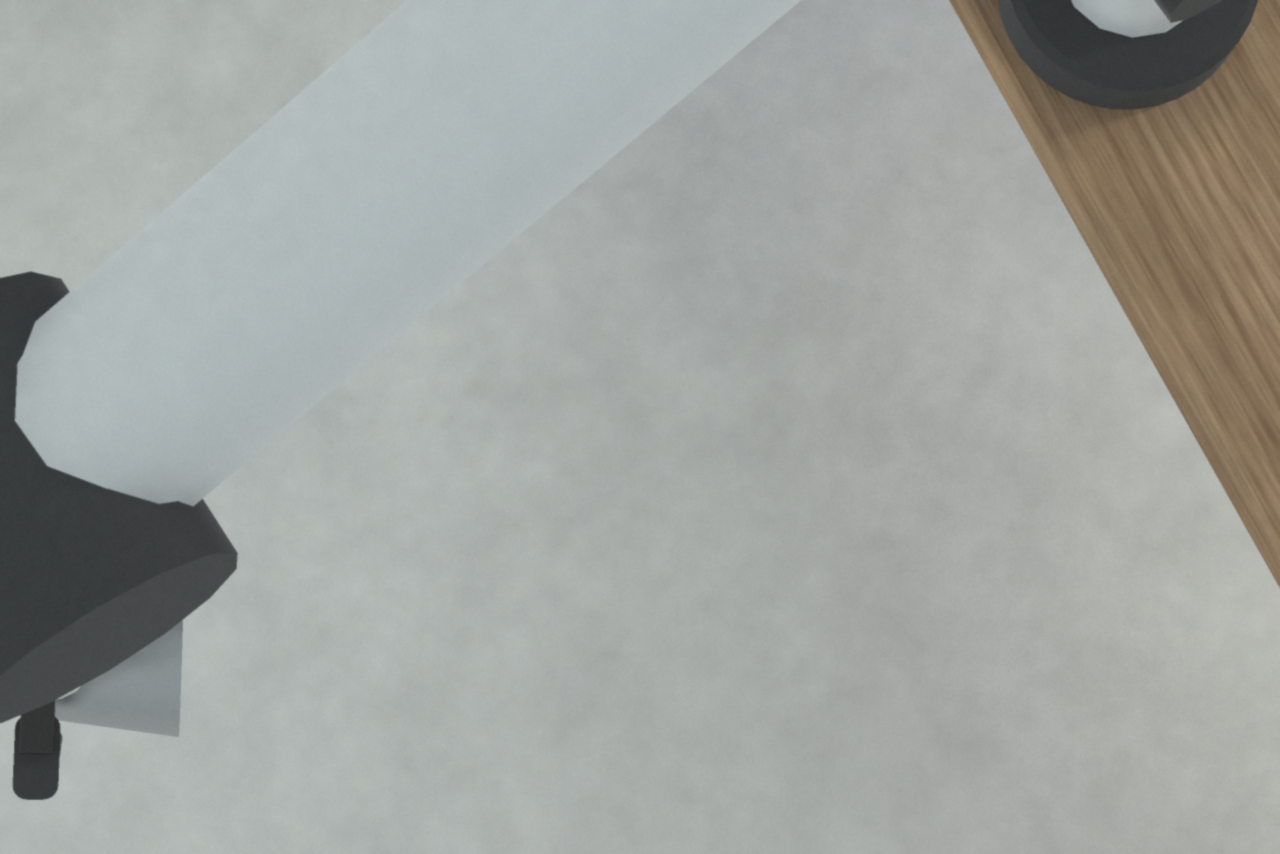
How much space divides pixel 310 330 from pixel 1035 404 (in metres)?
1.217

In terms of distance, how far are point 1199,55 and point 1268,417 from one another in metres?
0.159

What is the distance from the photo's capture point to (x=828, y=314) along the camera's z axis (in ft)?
5.798

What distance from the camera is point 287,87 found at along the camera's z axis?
1.803 meters

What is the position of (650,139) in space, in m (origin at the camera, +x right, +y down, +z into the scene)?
(0.008, -0.218, 1.791)

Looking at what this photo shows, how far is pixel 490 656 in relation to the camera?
1.730 m

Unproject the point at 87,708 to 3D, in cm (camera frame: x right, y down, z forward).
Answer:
(-20.6, 10.5, 88.0)

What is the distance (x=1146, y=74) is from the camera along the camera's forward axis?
101.4 cm

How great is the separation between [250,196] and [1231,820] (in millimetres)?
1273

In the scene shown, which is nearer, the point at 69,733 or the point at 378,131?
the point at 378,131

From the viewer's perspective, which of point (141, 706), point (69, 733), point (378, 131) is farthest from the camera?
point (69, 733)

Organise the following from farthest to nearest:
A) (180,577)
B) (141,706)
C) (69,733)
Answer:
1. (69,733)
2. (141,706)
3. (180,577)

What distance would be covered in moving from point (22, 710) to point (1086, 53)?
0.567m

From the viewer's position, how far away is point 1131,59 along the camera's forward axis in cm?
101.6

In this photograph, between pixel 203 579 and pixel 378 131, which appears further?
pixel 203 579

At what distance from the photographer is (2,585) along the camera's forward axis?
59.4 cm

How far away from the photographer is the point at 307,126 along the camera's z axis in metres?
0.591

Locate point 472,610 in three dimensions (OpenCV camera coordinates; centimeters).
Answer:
(-12.3, 13.5, 173.6)

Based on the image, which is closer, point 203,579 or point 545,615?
point 203,579

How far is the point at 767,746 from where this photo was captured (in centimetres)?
171.6

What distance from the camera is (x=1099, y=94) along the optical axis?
1028mm

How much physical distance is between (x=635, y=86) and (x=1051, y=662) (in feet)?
3.958

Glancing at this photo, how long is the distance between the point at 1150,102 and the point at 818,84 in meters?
0.774
